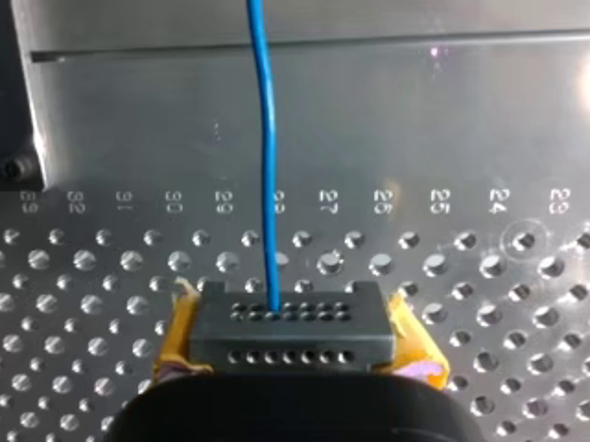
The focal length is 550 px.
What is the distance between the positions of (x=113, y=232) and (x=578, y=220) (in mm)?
174

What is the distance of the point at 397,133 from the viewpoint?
0.197m

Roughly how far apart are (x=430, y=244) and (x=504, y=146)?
1.67 inches

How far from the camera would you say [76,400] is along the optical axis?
0.248 meters

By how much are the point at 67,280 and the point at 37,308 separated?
20 mm

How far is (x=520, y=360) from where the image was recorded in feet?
0.711

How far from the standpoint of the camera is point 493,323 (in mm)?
214

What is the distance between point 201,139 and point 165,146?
0.048 ft

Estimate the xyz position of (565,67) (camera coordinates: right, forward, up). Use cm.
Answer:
(8.8, 18.5, 5.0)

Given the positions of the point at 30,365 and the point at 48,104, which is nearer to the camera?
the point at 48,104

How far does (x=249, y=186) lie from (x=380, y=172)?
4.9 centimetres

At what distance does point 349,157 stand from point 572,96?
0.075m

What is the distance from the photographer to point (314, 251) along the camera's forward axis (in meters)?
0.213

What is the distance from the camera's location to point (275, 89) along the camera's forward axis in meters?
0.198

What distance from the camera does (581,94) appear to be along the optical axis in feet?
0.614

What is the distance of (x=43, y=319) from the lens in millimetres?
237

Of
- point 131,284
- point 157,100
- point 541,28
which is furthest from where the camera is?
point 131,284

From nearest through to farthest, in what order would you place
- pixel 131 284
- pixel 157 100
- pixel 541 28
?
pixel 541 28, pixel 157 100, pixel 131 284

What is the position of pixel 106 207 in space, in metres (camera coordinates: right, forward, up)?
(-0.075, 0.219, 0.005)

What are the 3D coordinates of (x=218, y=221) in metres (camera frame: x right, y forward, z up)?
(-0.030, 0.215, 0.000)

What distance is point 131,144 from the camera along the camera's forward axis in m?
0.210

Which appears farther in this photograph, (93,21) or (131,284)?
(131,284)

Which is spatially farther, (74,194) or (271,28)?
(74,194)
